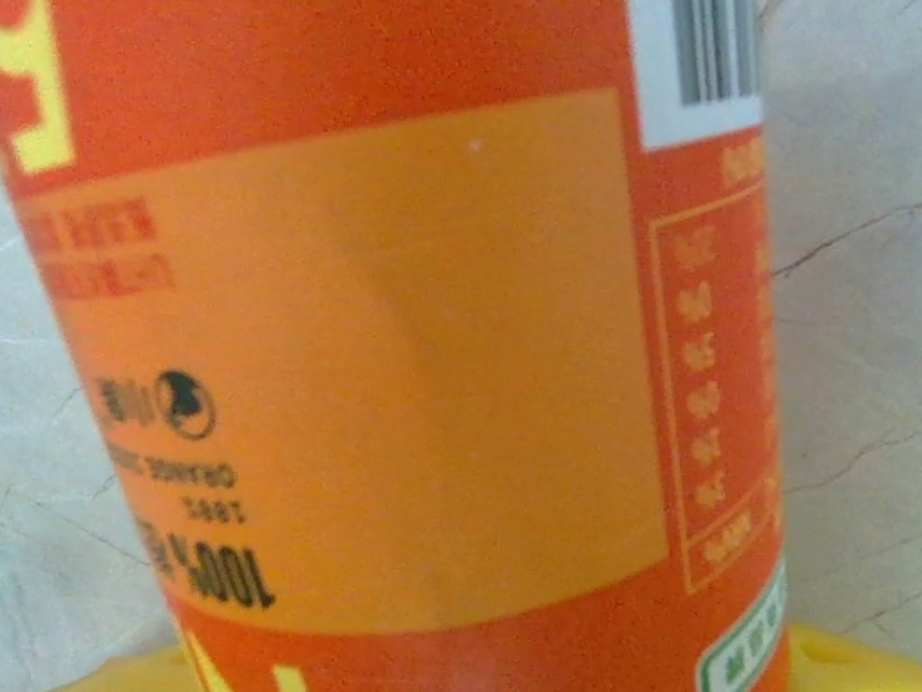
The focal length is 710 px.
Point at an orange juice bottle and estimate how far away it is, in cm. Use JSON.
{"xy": [398, 233], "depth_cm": 4.1}
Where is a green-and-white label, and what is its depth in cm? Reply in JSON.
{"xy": [733, 667], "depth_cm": 5.9}
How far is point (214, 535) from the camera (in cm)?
5.0
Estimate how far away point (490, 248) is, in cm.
4.2
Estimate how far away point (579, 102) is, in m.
0.042
